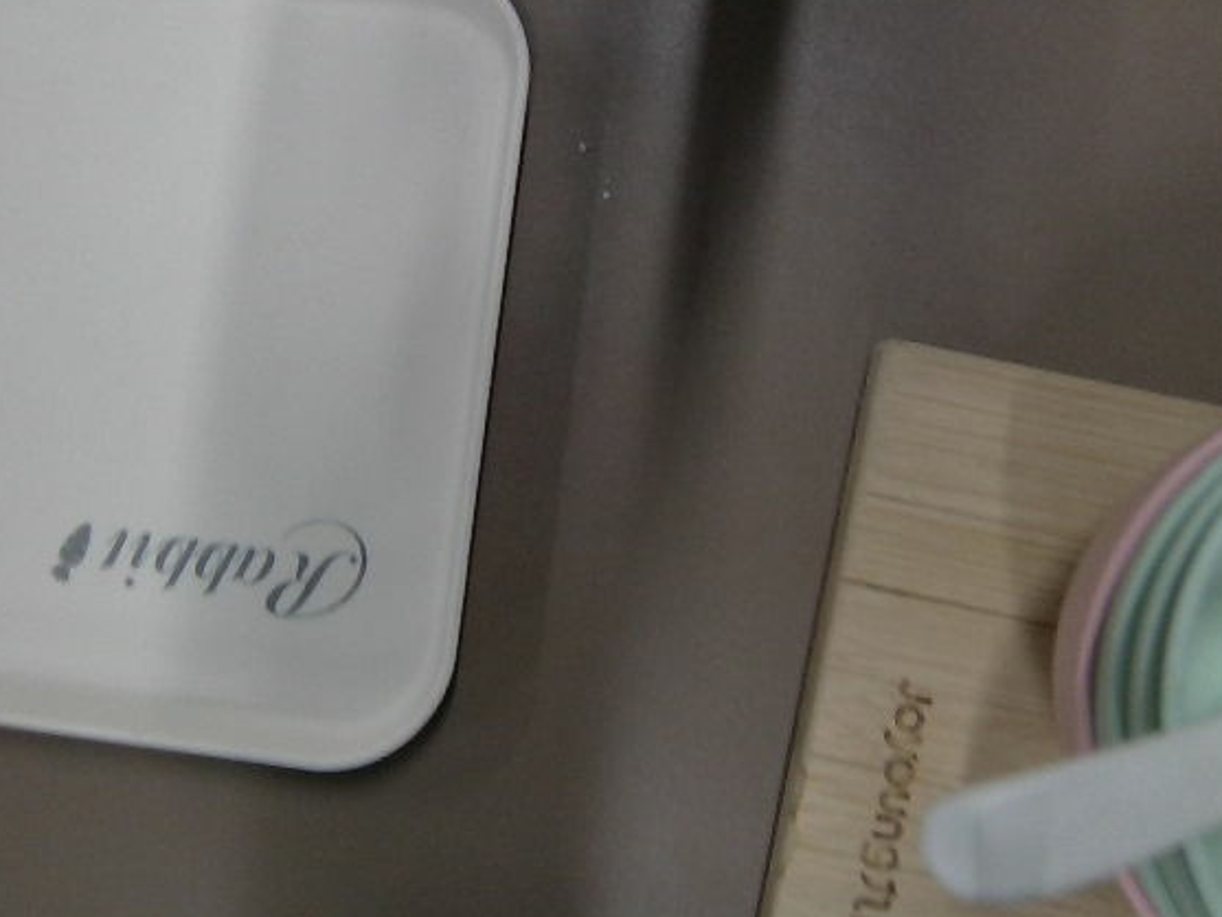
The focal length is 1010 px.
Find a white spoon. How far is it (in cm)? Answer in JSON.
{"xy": [1047, 832], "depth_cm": 15.1}
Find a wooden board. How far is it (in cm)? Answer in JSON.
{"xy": [988, 466], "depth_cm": 26.3}
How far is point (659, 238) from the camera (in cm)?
28.1
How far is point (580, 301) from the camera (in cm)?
28.1
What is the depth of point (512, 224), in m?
0.283
